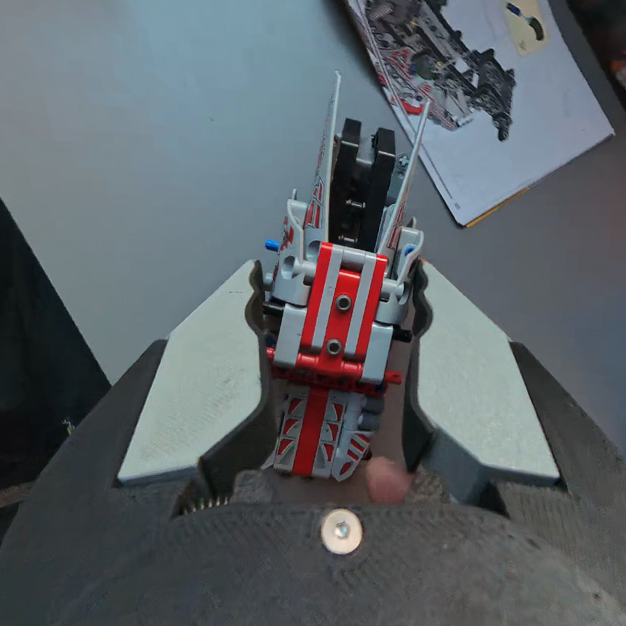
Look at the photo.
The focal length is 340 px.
I'd like the distance from the camera to the surface at (270, 90).
Answer: 8.0 inches
Straight-line distance, the surface at (532, 19) to the surface at (17, 299)?
Answer: 16.1 inches
Could you estimate how far the surface at (250, 128) is from the camera?
Answer: 8.1 inches
The surface at (290, 609) vs the surface at (532, 19), which is nearer the lens?
Answer: The surface at (290, 609)
If you measured from the camera, would the surface at (71, 156) or the surface at (17, 299) be closer?
Answer: The surface at (71, 156)
Depth estimate for the surface at (582, 574), please.
Answer: 1.8 inches
Please estimate how far the surface at (290, 609) lies from the surface at (270, 90).
Answer: 9.3 inches
